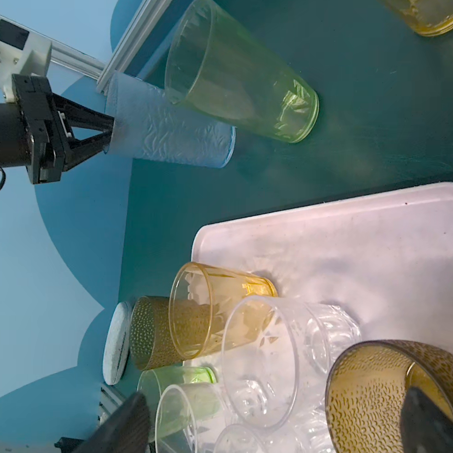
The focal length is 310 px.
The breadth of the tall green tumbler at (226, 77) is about 7.2 centimeters.
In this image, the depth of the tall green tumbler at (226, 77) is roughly 24.7 centimeters.
